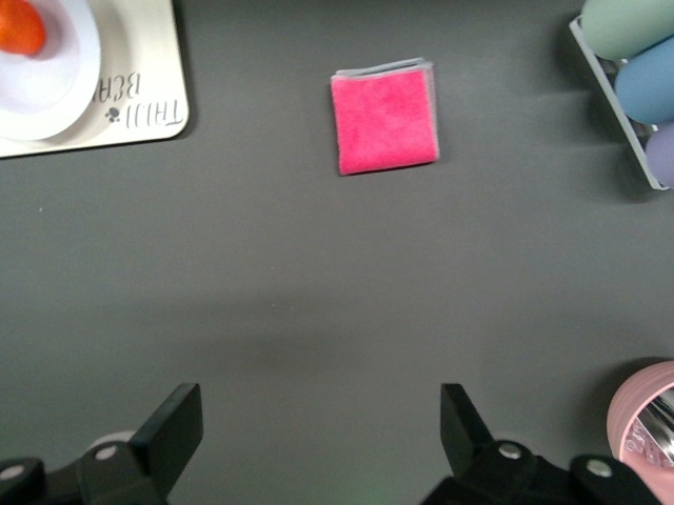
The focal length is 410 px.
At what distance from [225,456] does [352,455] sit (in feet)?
0.640

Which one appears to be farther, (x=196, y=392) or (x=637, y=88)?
(x=637, y=88)

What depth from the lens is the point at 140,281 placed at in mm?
577

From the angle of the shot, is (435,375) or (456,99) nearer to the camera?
(456,99)

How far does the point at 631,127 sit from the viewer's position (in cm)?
46.7

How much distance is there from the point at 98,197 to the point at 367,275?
0.385 meters

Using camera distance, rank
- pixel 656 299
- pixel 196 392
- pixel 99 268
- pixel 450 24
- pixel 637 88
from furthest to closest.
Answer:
pixel 99 268 → pixel 656 299 → pixel 450 24 → pixel 637 88 → pixel 196 392

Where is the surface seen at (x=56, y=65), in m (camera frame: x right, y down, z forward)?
(-0.371, -0.247, 0.528)

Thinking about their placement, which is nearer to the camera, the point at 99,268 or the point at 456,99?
the point at 456,99

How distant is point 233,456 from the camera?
620 millimetres

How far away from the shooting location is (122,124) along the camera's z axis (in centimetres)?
53.4

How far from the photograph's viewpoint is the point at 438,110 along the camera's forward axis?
49.3cm

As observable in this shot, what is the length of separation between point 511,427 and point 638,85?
44.5 centimetres

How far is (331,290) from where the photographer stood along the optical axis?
55.2cm

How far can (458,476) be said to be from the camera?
10.0 centimetres

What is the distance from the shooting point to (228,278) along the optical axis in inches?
22.17

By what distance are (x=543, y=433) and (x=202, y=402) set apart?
0.491 meters

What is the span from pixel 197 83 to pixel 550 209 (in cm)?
47.1

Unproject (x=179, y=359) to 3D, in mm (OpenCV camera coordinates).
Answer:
(-236, 155, 596)

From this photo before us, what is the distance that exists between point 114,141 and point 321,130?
28.0cm

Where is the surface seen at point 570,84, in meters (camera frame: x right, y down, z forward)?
(0.270, -0.199, 0.474)

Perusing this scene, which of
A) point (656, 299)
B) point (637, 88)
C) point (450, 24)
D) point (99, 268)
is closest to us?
point (637, 88)

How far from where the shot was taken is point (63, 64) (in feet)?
1.728
